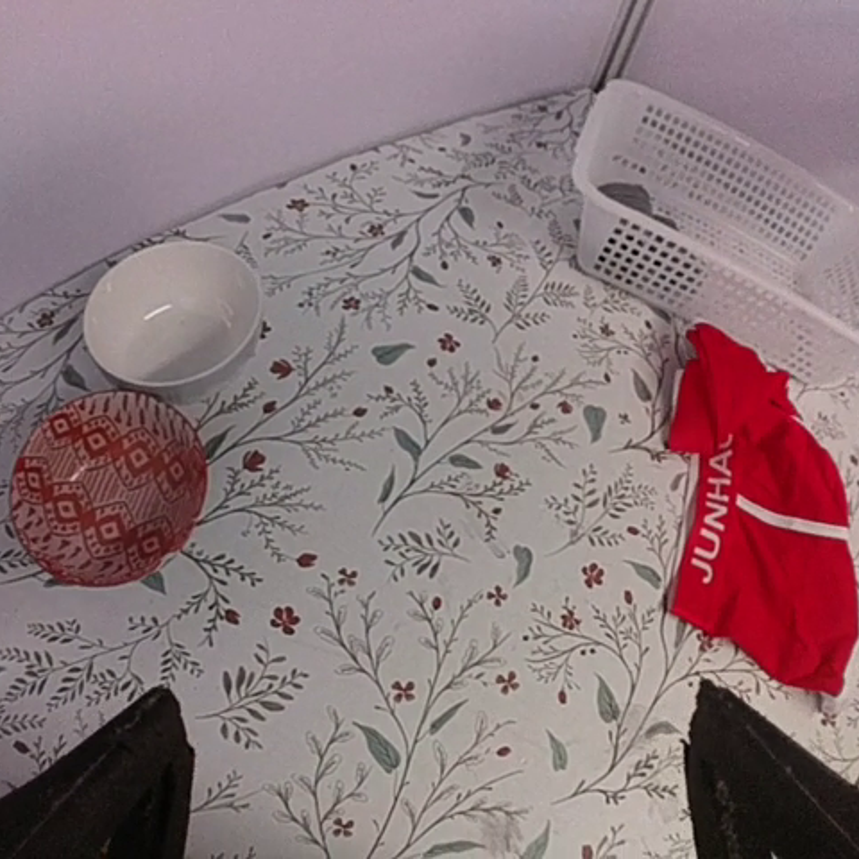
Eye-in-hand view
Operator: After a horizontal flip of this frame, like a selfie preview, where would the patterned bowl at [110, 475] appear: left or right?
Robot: Right
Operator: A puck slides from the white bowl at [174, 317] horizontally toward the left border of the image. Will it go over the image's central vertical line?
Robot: No
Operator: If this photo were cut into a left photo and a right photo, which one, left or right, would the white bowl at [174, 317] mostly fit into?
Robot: Left
